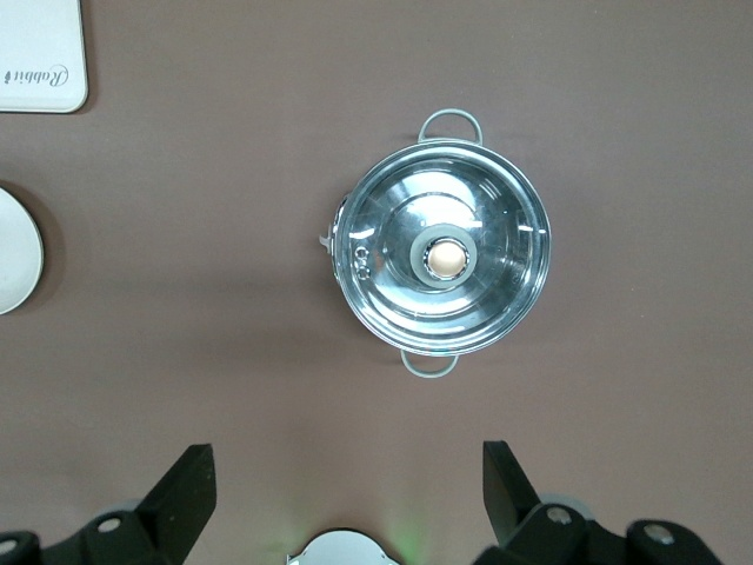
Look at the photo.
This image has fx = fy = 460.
[INFO] end effector approach distance the pot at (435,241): 30.6 cm
[INFO] side shift to align with the pot: right 7.1 cm
[INFO] Up or down in image to aim the jaws at the pot: up
